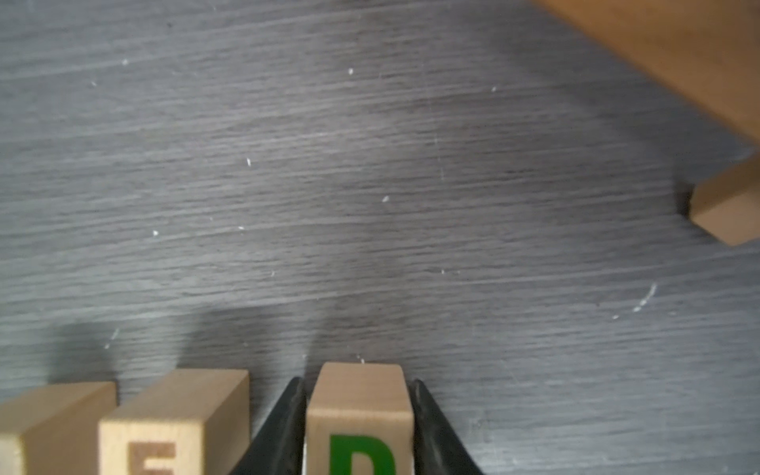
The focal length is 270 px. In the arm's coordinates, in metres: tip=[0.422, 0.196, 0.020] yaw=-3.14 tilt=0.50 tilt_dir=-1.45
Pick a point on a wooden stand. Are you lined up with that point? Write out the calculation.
Wooden stand: pixel (679, 54)
Going straight down, the gripper lands at: (371, 390)
Gap right in the image ≈ 0.110 m
Gap up in the image ≈ 0.114 m
Image right, in the arm's axes = (cos(yaw), sin(yaw)) = (cos(-3.14), sin(-3.14)) = (-1.000, -0.002)
Image up, in the arm's axes = (-sin(yaw), cos(yaw)) = (0.002, -1.000)
Move = gap right × image right + gap up × image up = 0.110 × (-1.000, -0.002) + 0.114 × (0.002, -1.000) = (-0.110, -0.114) m
Goal = tip + move = (0.422, 0.196) + (-0.110, -0.114) = (0.312, 0.082) m
Distance to move = √((-0.110)² + (-0.114)²) = 0.158 m
Lined up (within 0.02 m)? 0.158 ≥ 0.02, so no
